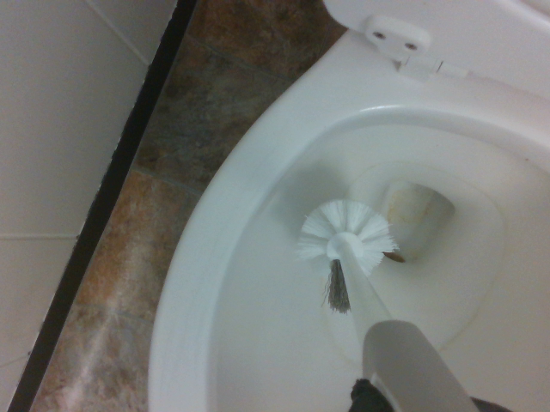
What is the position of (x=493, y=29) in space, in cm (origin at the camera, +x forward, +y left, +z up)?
(27.0, -11.1, 8.7)

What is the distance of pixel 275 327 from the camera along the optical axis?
45.5 cm

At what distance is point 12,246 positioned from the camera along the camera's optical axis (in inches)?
20.29

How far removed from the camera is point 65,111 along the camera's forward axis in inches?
19.96

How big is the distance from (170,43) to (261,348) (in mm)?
427

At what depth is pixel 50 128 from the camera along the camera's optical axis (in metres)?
0.49

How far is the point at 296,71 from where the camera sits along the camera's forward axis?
73.1cm

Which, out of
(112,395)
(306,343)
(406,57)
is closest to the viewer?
(406,57)

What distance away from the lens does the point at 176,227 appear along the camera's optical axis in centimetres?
73.8

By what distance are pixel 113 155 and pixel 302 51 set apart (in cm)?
29.6

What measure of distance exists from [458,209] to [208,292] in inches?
12.61

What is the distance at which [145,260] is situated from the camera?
73.7 cm

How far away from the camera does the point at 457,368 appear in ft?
1.59

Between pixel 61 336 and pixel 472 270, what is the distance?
54.9cm

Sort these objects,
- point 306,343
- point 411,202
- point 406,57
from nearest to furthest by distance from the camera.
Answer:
point 406,57, point 306,343, point 411,202

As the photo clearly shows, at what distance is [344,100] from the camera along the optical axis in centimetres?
35.1

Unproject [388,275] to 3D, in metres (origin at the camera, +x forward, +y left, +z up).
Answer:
(0.560, -0.120, -0.082)

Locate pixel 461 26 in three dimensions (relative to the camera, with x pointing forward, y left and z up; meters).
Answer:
(0.275, -0.096, 0.091)

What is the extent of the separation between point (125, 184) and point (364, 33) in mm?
505

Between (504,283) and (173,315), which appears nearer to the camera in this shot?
(173,315)

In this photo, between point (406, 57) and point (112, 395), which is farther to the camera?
point (112, 395)

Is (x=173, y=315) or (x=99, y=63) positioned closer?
(x=173, y=315)

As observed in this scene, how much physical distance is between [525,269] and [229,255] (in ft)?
0.93
